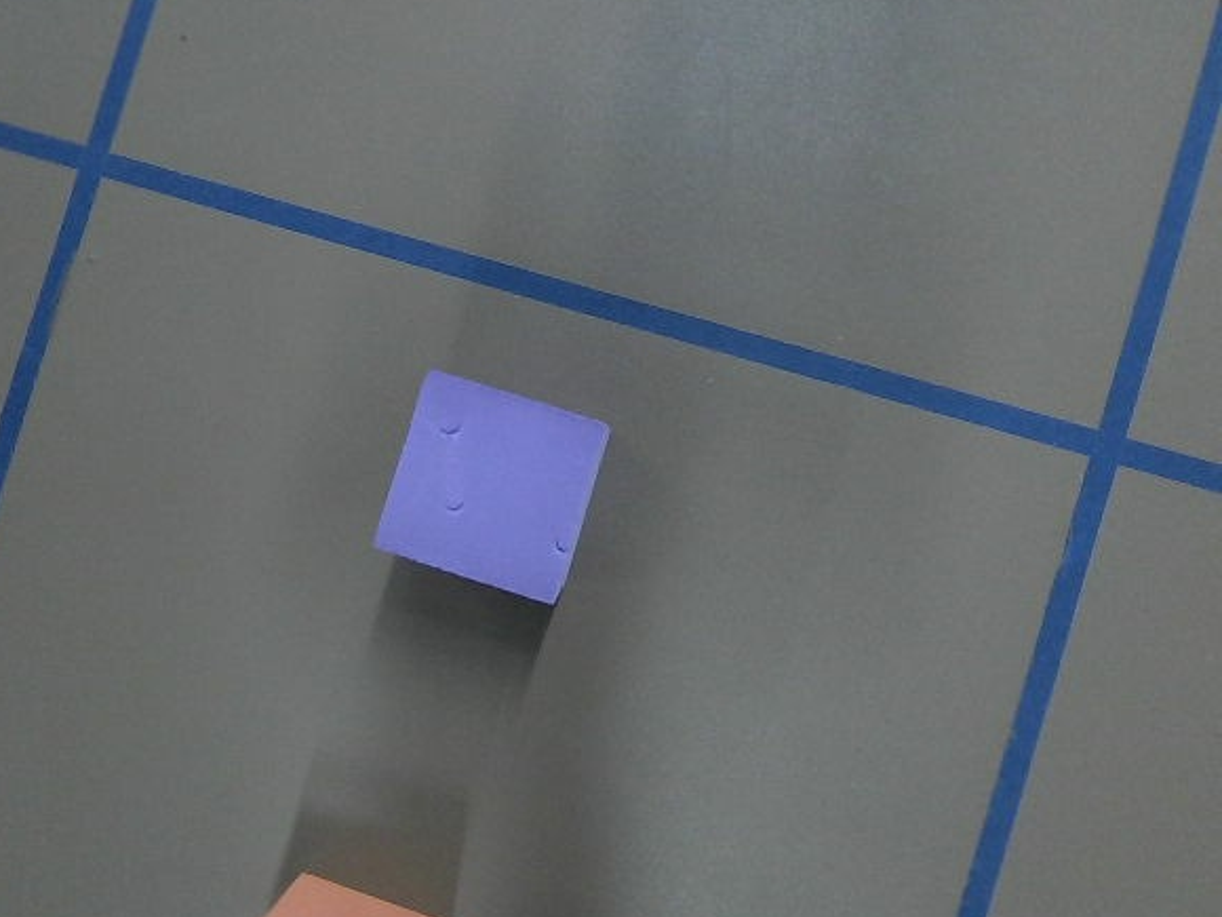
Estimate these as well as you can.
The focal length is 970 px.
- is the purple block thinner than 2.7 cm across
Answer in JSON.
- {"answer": false}
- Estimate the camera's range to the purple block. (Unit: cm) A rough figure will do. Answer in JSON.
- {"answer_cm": 31}
